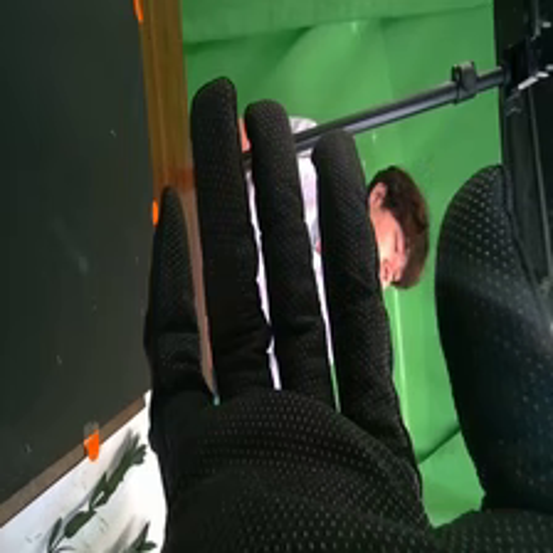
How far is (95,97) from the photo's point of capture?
0.852 ft

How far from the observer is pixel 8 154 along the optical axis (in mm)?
181

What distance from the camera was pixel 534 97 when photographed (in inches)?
82.78

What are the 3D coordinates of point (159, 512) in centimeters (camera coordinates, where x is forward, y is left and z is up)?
(29.9, 13.0, -14.5)

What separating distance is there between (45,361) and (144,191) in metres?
0.160

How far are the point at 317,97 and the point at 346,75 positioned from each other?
0.148 meters

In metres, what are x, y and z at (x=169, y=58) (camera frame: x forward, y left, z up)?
(0.420, 0.167, 0.185)

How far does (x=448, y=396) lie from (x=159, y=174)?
1.344m

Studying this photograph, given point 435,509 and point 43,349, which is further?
point 435,509

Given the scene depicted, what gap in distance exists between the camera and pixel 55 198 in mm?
212

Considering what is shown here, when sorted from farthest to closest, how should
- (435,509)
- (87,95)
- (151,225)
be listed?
(435,509)
(151,225)
(87,95)

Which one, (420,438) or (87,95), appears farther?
(420,438)

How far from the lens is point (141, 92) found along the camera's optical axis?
0.338m

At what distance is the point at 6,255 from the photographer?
0.578 feet

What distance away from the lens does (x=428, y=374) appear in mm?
1264

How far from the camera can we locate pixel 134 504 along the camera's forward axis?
0.265 m

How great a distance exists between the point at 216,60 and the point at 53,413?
1.282 meters
